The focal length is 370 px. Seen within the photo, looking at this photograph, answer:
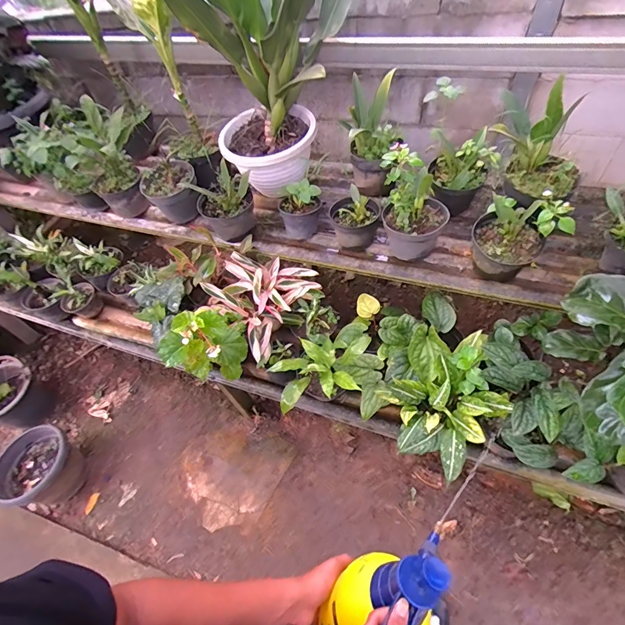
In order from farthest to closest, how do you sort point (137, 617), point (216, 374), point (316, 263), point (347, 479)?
point (347, 479) → point (216, 374) → point (316, 263) → point (137, 617)

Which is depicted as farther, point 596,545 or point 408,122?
point 408,122

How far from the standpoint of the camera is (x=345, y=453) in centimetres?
153.6

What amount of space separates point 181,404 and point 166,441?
0.182 metres

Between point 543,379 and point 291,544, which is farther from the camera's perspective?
point 291,544

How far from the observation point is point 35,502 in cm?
156.7

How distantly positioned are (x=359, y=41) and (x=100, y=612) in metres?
1.479

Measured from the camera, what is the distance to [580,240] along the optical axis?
3.574ft

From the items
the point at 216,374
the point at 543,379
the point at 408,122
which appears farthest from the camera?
the point at 408,122

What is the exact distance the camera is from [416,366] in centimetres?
103.3

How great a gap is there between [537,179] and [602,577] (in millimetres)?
1246

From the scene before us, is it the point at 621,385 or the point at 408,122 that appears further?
the point at 408,122

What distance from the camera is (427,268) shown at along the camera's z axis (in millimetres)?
1104

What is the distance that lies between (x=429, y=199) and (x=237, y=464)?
4.115ft

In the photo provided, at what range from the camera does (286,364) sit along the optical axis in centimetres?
106.6

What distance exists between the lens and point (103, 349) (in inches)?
82.75

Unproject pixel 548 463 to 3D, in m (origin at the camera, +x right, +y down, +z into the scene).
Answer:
(0.529, 0.337, 0.834)

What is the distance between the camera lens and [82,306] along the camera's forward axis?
1568mm

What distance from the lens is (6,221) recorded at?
2.128 metres

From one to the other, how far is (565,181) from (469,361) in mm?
567

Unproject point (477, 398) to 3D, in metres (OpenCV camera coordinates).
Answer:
(0.432, 0.225, 0.972)

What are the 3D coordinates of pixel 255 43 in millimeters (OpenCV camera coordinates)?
(-177, -836, 1158)

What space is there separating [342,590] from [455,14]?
1698 mm
